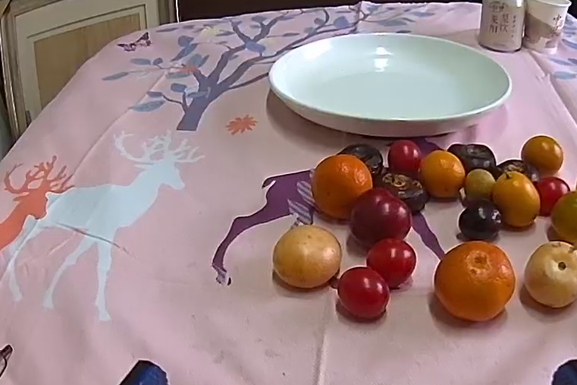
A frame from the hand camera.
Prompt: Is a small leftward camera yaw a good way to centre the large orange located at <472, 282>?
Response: no

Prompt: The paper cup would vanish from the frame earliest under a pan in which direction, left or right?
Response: left

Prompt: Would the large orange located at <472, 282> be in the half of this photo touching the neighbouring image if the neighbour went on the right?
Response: yes

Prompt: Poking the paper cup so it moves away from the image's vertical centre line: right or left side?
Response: left

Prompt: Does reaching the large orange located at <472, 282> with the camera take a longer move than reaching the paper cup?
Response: no

